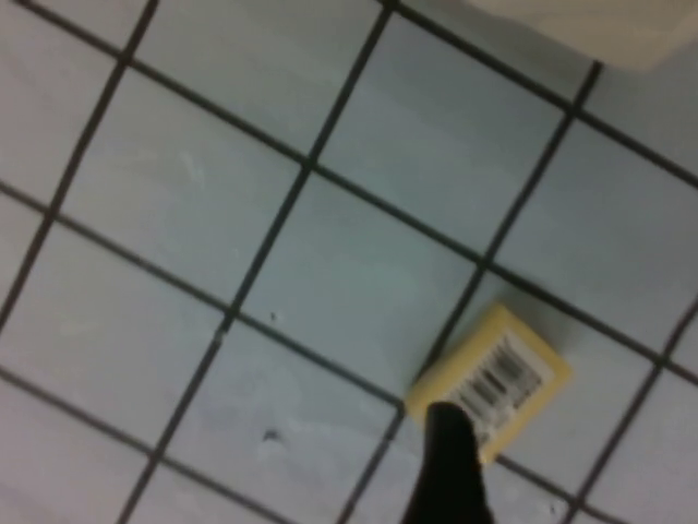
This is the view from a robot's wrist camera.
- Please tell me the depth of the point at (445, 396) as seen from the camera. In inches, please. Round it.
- In this image, the depth of the point at (445, 396) is roughly 7 inches.
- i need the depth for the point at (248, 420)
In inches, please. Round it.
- The point at (248, 420) lies at roughly 7 inches from the camera.
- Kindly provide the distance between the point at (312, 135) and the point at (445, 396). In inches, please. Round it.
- A string stretched from the point at (312, 135) to the point at (445, 396) would measure 3 inches.
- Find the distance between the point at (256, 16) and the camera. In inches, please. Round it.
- In this image, the depth of the point at (256, 16) is roughly 7 inches.
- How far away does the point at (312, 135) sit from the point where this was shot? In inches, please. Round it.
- The distance from the camera to the point at (312, 135) is 7 inches.
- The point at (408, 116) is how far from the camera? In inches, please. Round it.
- The range from the camera to the point at (408, 116) is 7 inches.
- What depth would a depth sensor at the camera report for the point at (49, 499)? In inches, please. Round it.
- The camera sees the point at (49, 499) at a depth of 7 inches.
